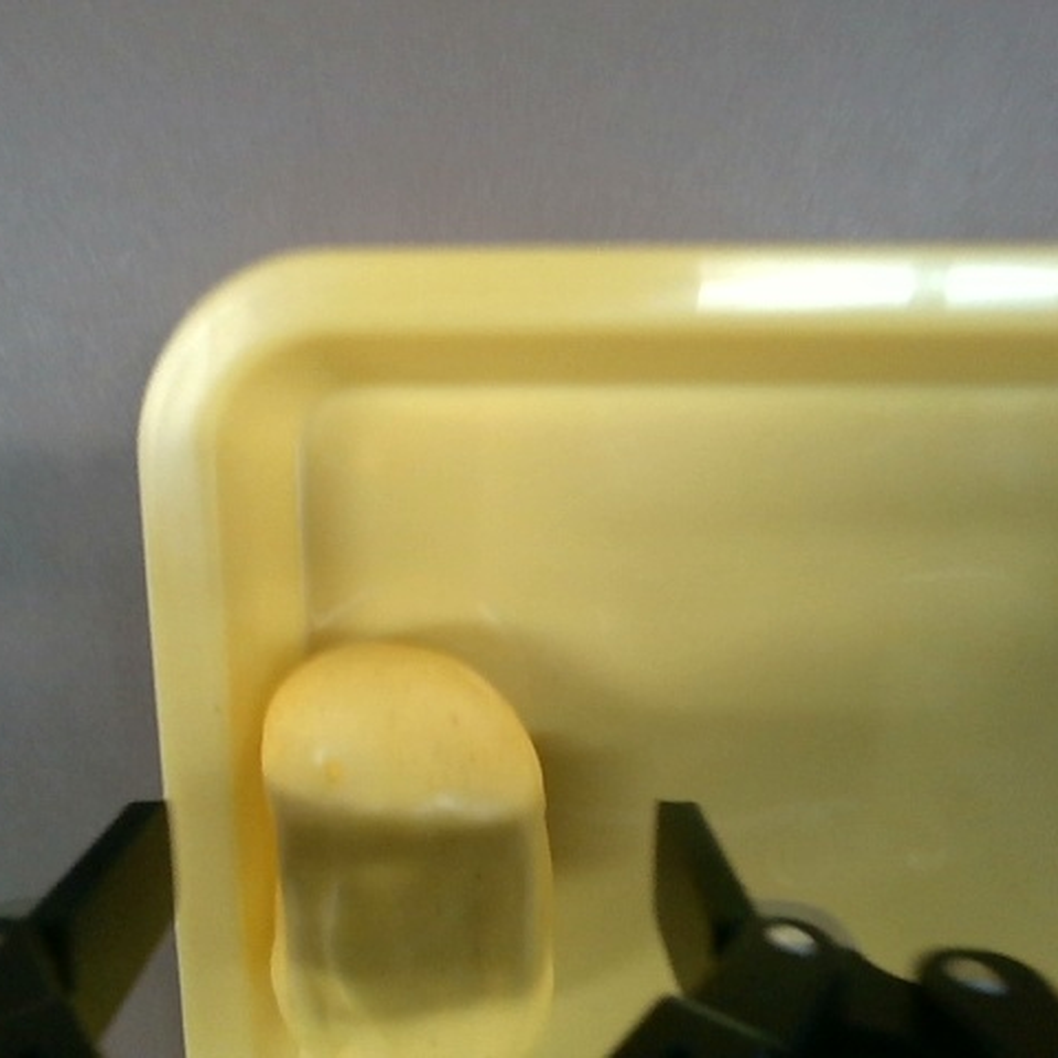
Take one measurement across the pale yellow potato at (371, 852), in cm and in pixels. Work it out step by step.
Physical size ≈ 5.6 cm
Edge pixels: (275, 857), (548, 845)
Apparent size = √((548 − 275)² + (857 − 845)²) = 273 px
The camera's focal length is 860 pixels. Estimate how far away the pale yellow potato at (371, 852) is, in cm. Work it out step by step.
Distance from the camera = focal length × physical size / apparent size = 860 × 5.6 / 273 = 17.6 cm
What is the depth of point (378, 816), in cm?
16.9
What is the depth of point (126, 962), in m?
0.133
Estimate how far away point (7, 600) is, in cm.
19.7
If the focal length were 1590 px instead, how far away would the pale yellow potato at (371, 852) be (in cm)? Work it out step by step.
Distance from the camera = focal length × physical size / apparent size = 1590 × 5.6 / 273 = 32.6 cm
